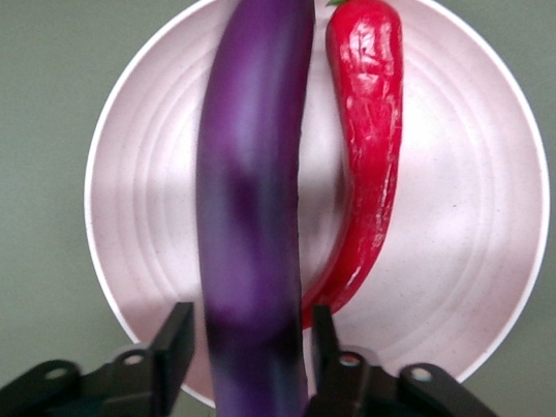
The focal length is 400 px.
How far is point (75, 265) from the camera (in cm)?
19.9
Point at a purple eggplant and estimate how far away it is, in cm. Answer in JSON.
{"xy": [247, 166], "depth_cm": 13.7}
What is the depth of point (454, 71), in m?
0.17
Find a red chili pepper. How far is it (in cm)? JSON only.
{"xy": [364, 31], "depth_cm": 15.5}
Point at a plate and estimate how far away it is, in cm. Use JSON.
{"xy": [444, 293], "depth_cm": 18.3}
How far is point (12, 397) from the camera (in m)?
0.10
